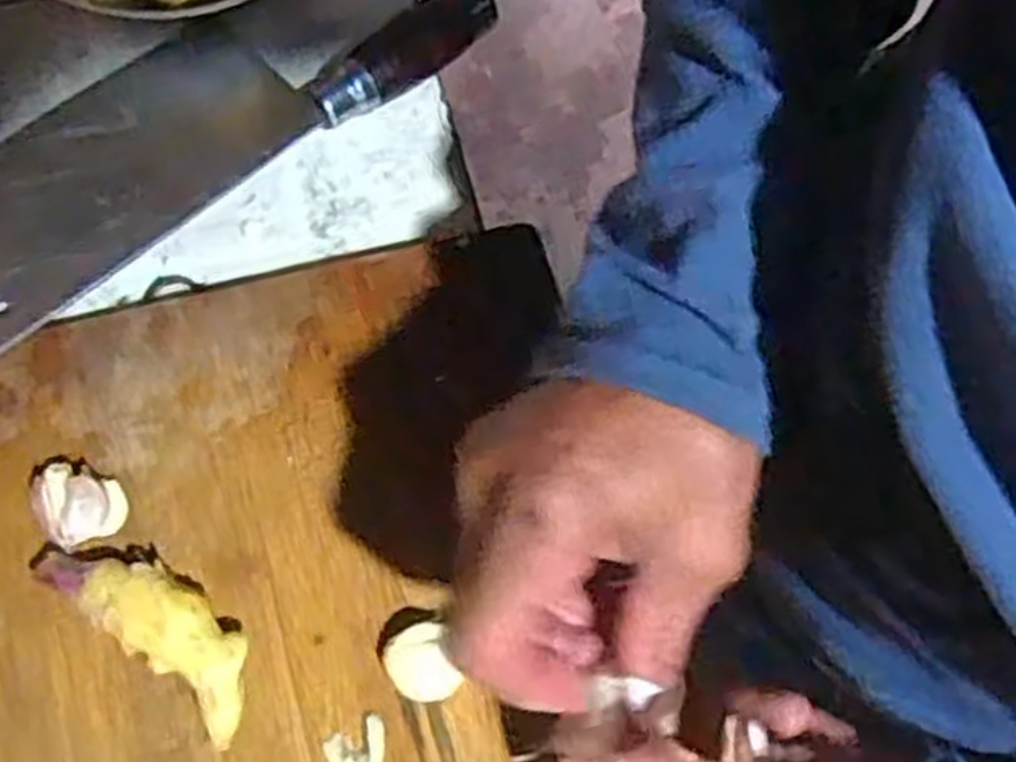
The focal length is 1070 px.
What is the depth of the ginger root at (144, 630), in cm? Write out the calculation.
Edges: (44, 548), (237, 732)
True span ~ 10.1 cm
Span in pixels = sqrt((237 - 44)**2 + (732 - 548)**2) = 267 px
Distance = focal length * true span / span in pixels = 1070 * 10.1 / 267 = 40.5 cm
